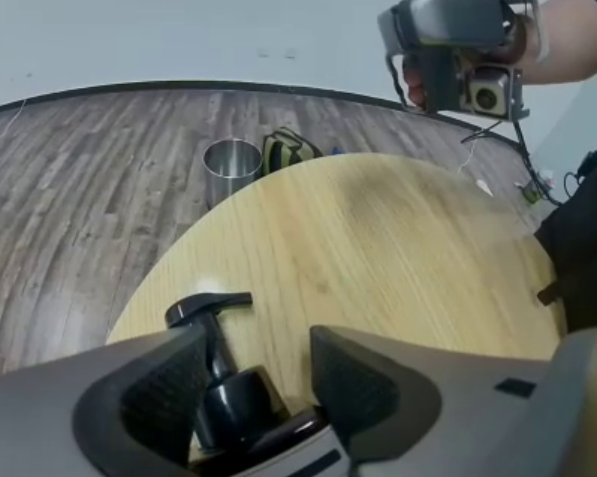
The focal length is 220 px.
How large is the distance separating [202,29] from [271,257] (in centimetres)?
208.4

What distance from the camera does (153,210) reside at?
0.987 m

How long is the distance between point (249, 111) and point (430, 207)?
174.4 cm

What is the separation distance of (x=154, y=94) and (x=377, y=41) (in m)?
2.080

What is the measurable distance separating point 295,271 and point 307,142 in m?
0.799

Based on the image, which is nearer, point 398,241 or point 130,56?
point 398,241

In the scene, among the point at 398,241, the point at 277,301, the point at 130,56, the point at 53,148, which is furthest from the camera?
the point at 130,56

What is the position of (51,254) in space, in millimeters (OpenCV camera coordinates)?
(-1169, 125, 713)

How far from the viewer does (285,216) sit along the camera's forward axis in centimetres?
21.7

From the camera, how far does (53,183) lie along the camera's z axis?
2.869ft

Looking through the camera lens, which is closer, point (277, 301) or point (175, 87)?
point (277, 301)

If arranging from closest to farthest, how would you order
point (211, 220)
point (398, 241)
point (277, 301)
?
point (277, 301) < point (211, 220) < point (398, 241)

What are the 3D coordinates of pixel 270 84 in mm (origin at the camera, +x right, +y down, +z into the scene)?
(-220, -1408, 1781)

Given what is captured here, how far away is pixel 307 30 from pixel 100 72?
6.283 ft

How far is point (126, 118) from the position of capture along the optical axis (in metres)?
1.285

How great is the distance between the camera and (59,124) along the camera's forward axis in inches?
43.23

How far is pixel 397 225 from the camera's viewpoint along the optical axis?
0.794ft

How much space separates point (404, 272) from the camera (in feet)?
0.700

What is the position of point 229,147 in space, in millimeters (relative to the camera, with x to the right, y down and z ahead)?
(-307, -416, 942)

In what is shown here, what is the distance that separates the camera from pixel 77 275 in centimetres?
72.4

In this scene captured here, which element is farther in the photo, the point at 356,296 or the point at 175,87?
the point at 175,87

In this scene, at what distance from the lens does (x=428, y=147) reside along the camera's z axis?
73.65 inches

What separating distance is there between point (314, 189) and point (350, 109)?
2.126 meters
